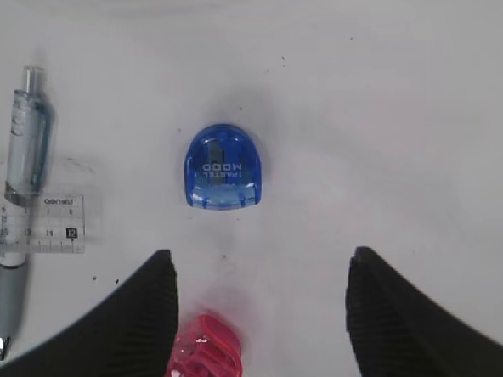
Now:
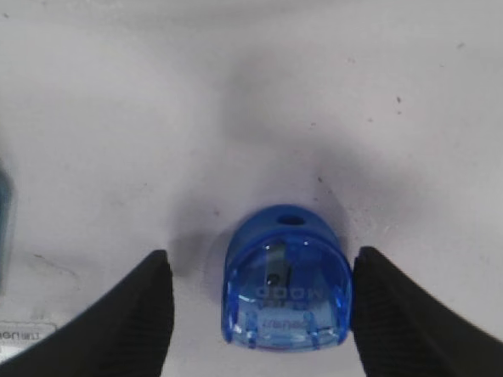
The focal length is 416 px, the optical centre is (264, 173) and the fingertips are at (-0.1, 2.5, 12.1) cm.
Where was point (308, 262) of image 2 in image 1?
[233, 148]
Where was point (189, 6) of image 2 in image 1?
out of view
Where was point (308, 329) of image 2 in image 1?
[238, 196]
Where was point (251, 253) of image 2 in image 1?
[199, 145]
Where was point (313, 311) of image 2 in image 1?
[239, 181]
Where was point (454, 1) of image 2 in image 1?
out of view
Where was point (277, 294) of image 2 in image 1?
[215, 168]
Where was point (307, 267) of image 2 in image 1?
[232, 150]
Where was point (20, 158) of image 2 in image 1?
[60, 95]
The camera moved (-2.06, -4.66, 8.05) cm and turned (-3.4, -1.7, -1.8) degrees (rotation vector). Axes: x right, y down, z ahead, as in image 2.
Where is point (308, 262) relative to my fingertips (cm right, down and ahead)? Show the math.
Match in image 1: (233, 148)
Lens distortion: small
With the camera's turn undone = (233, 148) rotated by (3.4, 1.7, 1.8) degrees = (246, 122)
Parallax in y = 122 − 262 = -140 px
Pixels from centre = 122 − 173 = -51 px
Depth = (focal length × move down − pixels from centre × move ahead) ÷ parallax = (416 × (-4.66) − (-51) × 8.05) ÷ (-140) = (-1938.56 − (-410.55)) ÷ (-140) = -1528.01 ÷ (-140) = 10.9 cm
Right of the camera = (x − centre x) × depth ÷ focal length = (308 − 264) × 10.9 ÷ 416 = 1.2 cm
Down from the camera = (y − centre y) × depth ÷ focal length = (262 − 173) × 10.9 ÷ 416 = 2.3 cm
From the fingertips = (right, down, depth) − fingertips = (1.2, 2.3, 10.9) − (-0.1, 2.5, 12.1) = (1.3, -0.2, -1.2) cm
Would closing now pinch that exact spot? yes
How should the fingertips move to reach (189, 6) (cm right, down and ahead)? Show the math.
Match in image 1: out of view, so can't triangulate
Estimated depth ≈ 10.8 cm
Right of the camera = (x − centre x) × depth ÷ focal length = (189 − 264) × 10.8 ÷ 416 = -1.9 cm
Down from the camera = (y − centre y) × depth ÷ focal length = (6 − 173) × 10.8 ÷ 416 = -4.3 cm
From the fingertips = (right, down, depth) − fingertips = (-1.9, -4.3, 10.8) − (-0.1, 2.5, 12.1) = (-1.8, -6.8, -1.3) cm
Would closing now pinch that exact spot? no
